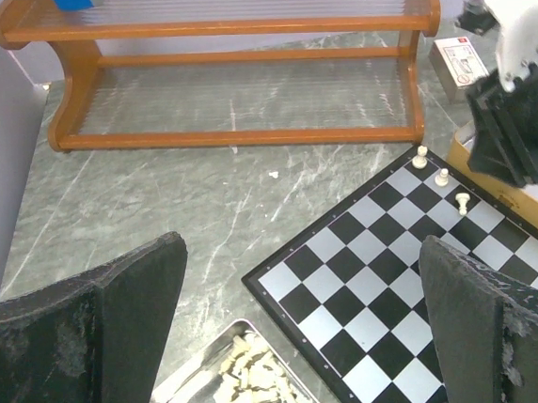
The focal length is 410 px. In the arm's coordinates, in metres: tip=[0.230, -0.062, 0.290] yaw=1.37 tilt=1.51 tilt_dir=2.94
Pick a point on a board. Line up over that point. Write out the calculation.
Board: pixel (334, 286)
Where the gripper would land: (317, 384)
Error right in the picture ≈ 0.016 m
Error up in the picture ≈ 0.090 m
Picture right, in the arm's axes = (cos(yaw), sin(yaw)) = (cos(1.37), sin(1.37)) = (0.199, 0.980)
Picture up, in the arm's axes = (-sin(yaw), cos(yaw)) = (-0.980, 0.199)
Move = error right × picture right + error up × picture up = 0.016 × (0.199, 0.980) + 0.090 × (-0.980, 0.199) = (-0.085, 0.034) m
Goal = tip + move = (0.230, -0.062) + (-0.085, 0.034) = (0.145, -0.028) m
Distance to move = √((-0.085)² + 0.034²) = 0.092 m
Lined up already (within 0.02 m)? 0.092 ≥ 0.02, so no
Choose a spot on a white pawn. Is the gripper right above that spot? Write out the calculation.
White pawn: pixel (419, 161)
Where the gripper would land: (317, 384)
Error right in the picture ≈ 0.124 m
Error up in the picture ≈ 0.248 m
Picture right, in the arm's axes = (cos(yaw), sin(yaw)) = (cos(1.37), sin(1.37)) = (0.199, 0.980)
Picture up, in the arm's axes = (-sin(yaw), cos(yaw)) = (-0.980, 0.199)
Move = error right × picture right + error up × picture up = 0.124 × (0.199, 0.980) + 0.248 × (-0.980, 0.199) = (-0.218, 0.171) m
Goal = tip + move = (0.230, -0.062) + (-0.218, 0.171) = (0.012, 0.109) m
Distance to move = √((-0.218)² + 0.171²) = 0.277 m
Lined up (within 0.02 m)? 0.277 ≥ 0.02, so no
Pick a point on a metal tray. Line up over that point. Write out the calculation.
Metal tray: pixel (184, 393)
Where the gripper would land: (317, 384)
Error right in the picture ≈ -0.125 m
Error up in the picture ≈ -0.008 m
Picture right, in the arm's axes = (cos(yaw), sin(yaw)) = (cos(1.37), sin(1.37)) = (0.199, 0.980)
Picture up, in the arm's axes = (-sin(yaw), cos(yaw)) = (-0.980, 0.199)
Move = error right × picture right + error up × picture up = -0.125 × (0.199, 0.980) + (-0.008) × (-0.980, 0.199) = (-0.017, -0.124) m
Goal = tip + move = (0.230, -0.062) + (-0.017, -0.124) = (0.213, -0.186) m
Distance to move = √((-0.017)² + (-0.124)²) = 0.125 m
Lined up already (within 0.02 m)? 0.125 ≥ 0.02, so no
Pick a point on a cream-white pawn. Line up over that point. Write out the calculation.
Cream-white pawn: pixel (461, 197)
Where the gripper would land: (317, 384)
Error right in the picture ≈ 0.166 m
Error up in the picture ≈ 0.197 m
Picture right, in the arm's axes = (cos(yaw), sin(yaw)) = (cos(1.37), sin(1.37)) = (0.199, 0.980)
Picture up, in the arm's axes = (-sin(yaw), cos(yaw)) = (-0.980, 0.199)
Move = error right × picture right + error up × picture up = 0.166 × (0.199, 0.980) + 0.197 × (-0.980, 0.199) = (-0.160, 0.202) m
Goal = tip + move = (0.230, -0.062) + (-0.160, 0.202) = (0.070, 0.140) m
Distance to move = √((-0.160)² + 0.202²) = 0.258 m
Lined up already (within 0.02 m)? 0.258 ≥ 0.02, so no
